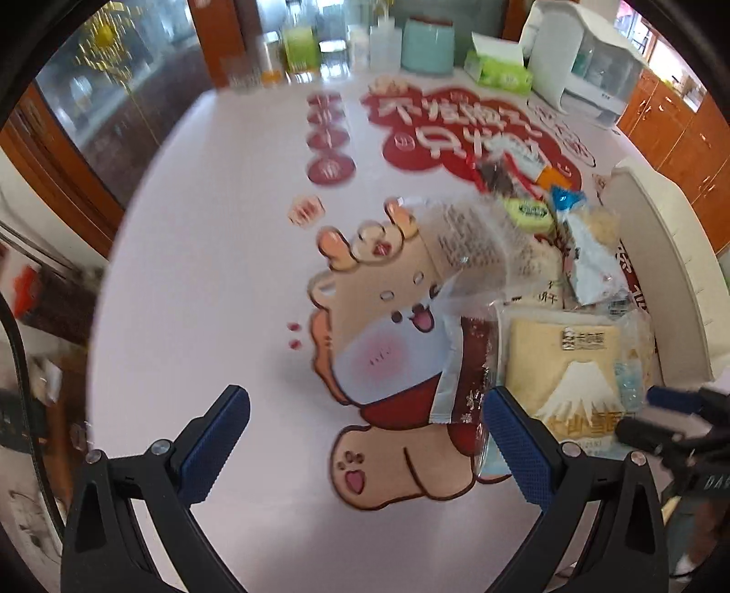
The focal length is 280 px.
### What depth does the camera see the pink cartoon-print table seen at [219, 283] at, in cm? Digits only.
23.7

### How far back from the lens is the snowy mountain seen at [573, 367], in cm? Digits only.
15.6

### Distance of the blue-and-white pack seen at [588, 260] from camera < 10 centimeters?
no

